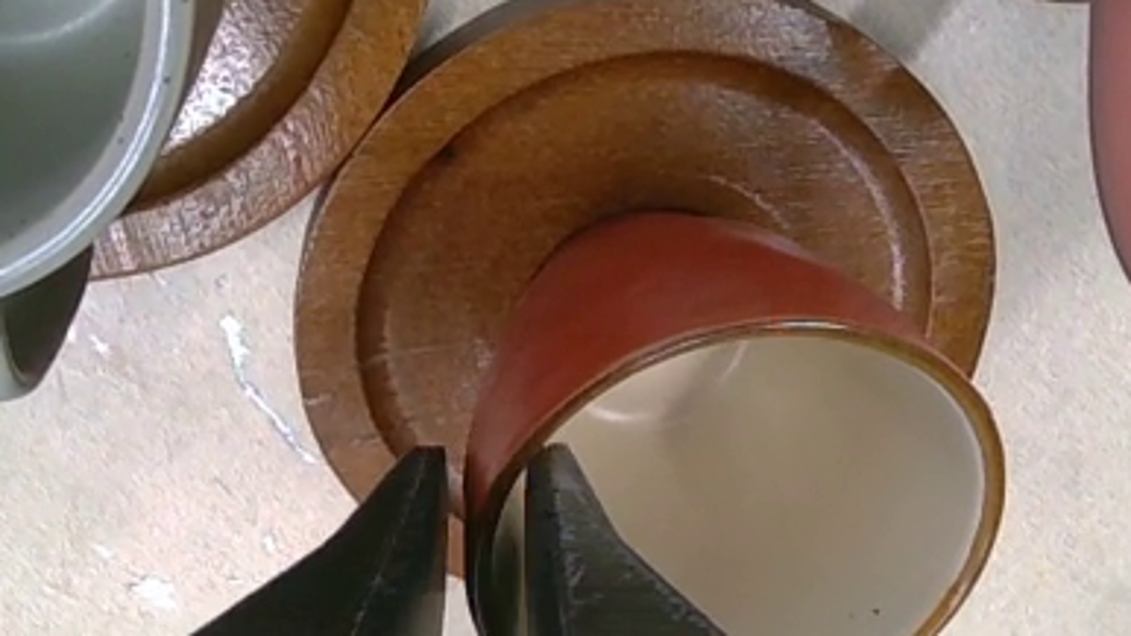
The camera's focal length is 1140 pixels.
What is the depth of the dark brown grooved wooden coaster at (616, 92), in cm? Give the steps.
Real size: about 9.9 cm
Opposite edges: (299, 273), (956, 137)
Size in the image = sqrt((956 - 299)^2 + (273 - 137)^2) = 671 px
Distance from the camera = focal length * real size / size in the image = 1140 * 9.9 / 671 = 16.8 cm
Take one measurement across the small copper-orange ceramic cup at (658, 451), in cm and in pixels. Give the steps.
Real size: about 6.3 cm
Opposite edges: (471, 446), (1001, 461)
Size in the image = sqrt((1001 - 471)^2 + (461 - 446)^2) = 530 px
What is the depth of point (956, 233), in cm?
17.6
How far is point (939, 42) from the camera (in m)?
0.172
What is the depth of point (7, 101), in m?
0.134
